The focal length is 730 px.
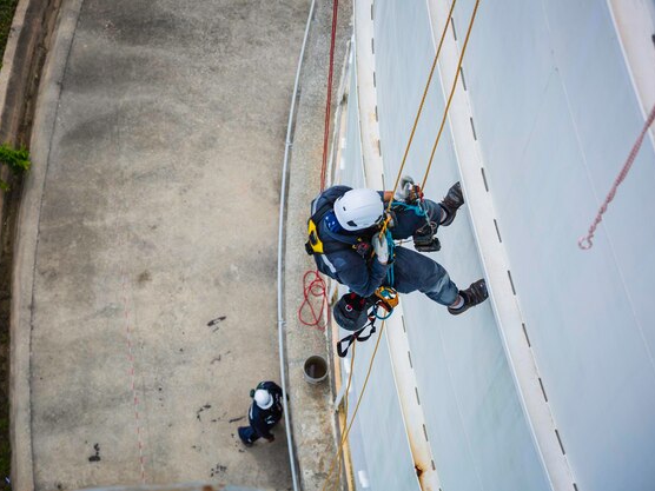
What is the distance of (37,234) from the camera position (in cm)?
1030

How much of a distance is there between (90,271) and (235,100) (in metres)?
3.50

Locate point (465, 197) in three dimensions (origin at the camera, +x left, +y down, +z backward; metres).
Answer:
(-0.84, -0.29, -4.43)

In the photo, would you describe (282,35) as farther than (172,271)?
Yes

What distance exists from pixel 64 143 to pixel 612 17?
374 inches

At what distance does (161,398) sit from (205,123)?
427 centimetres

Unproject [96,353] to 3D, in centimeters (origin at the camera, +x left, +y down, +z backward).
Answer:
(309, 145, -965)

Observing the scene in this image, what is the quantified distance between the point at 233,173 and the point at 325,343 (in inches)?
117

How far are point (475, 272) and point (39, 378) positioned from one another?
22.9ft

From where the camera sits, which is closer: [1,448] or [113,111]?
[1,448]

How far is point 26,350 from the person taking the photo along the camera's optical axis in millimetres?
9687

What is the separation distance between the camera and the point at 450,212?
485 centimetres

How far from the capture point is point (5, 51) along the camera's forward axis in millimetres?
11070

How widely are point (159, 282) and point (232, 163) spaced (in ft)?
7.07

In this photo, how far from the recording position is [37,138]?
1096cm

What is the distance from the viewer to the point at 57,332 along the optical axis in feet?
32.1

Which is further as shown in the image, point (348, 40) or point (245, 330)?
point (348, 40)

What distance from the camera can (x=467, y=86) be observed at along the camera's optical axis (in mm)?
4575

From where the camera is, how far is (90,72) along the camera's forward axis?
11450 millimetres

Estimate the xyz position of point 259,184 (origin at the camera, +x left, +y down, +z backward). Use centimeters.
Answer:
(101, -92, -1088)

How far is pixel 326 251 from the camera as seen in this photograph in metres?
5.14
